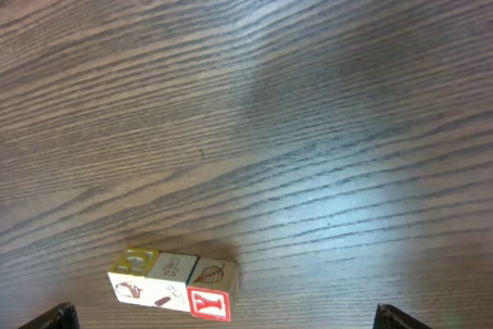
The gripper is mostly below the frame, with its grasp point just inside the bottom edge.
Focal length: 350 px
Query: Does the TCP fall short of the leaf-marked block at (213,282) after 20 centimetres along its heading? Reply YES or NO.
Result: NO
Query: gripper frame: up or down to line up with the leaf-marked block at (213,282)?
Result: down
